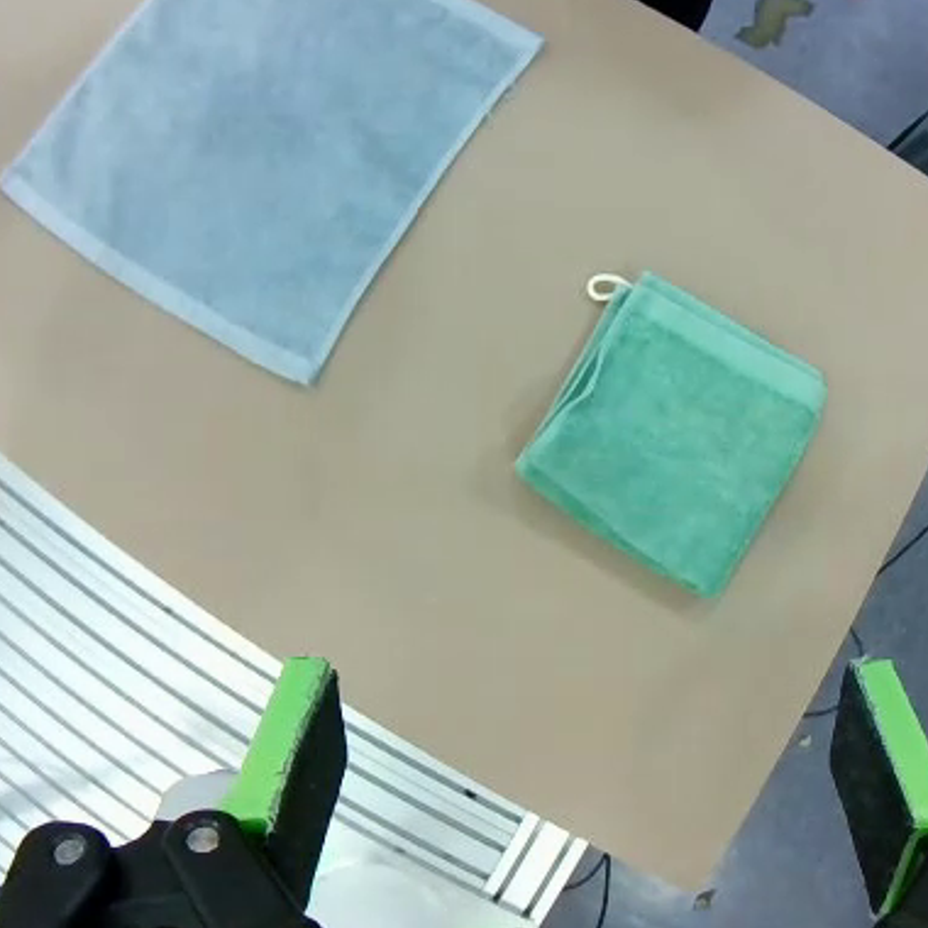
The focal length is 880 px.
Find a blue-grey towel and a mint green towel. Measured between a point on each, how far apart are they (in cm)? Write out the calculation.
Blue-grey towel: at (255, 140), depth ≈ 64.0 cm
Mint green towel: at (672, 438), depth ≈ 60.6 cm
Offset in the image plane ≈ 40.0 cm
Depth offset = 64.0 - 60.6 = 3.4 cm
Total distance = √(offset in the image plane² + depth offset²) = √(40.0² + 3.4²) = 40.1 cm
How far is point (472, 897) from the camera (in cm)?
67.6
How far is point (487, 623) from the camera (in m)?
0.598
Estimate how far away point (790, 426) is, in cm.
61.6
